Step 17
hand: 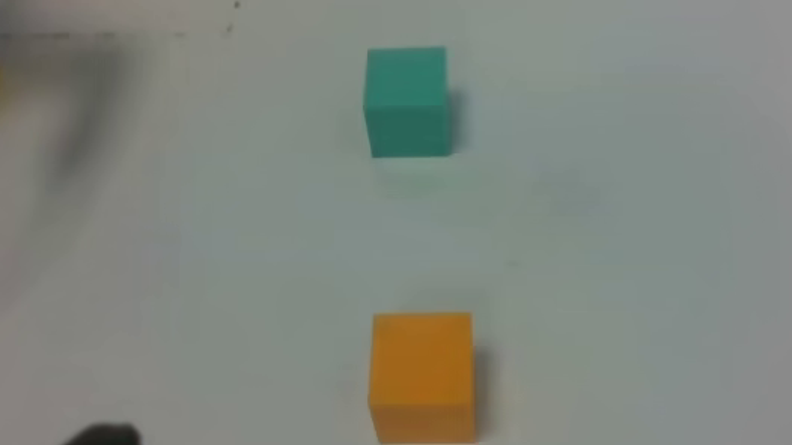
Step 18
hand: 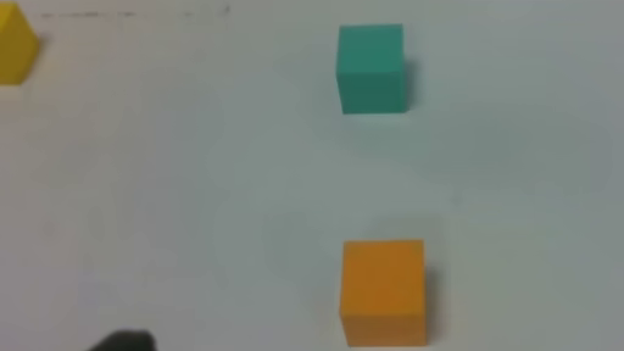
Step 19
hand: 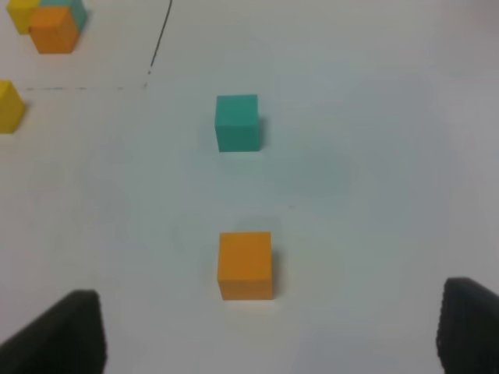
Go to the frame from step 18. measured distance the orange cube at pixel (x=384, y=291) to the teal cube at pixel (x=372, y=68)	15.1 cm
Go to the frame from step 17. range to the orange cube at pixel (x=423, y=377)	34.8 cm
